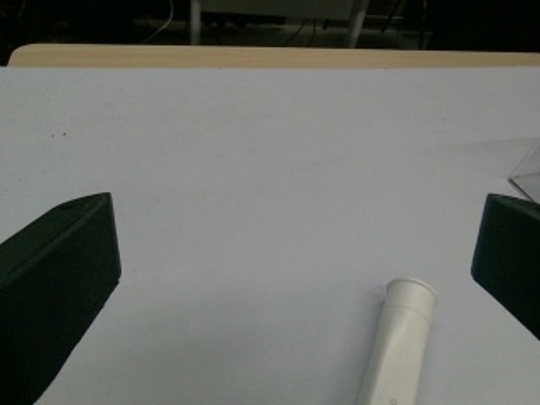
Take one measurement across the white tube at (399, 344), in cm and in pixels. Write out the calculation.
Actual size: about 2.3 cm
Edges: (375, 339), (424, 350)
Size in the image = sqrt((424 - 375)^2 + (350 - 339)^2) = 50 px
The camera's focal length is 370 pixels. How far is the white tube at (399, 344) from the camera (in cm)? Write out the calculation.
Depth = focal length * actual size / size in the image = 370 * 2.3 / 50 = 17.0 cm
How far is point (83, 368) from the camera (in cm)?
16.1
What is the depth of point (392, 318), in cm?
17.9
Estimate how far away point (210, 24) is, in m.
1.944
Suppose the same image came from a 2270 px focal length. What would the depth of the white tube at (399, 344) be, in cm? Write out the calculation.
Depth = focal length * actual size / size in the image = 2270 * 2.3 / 50 = 104.4 cm
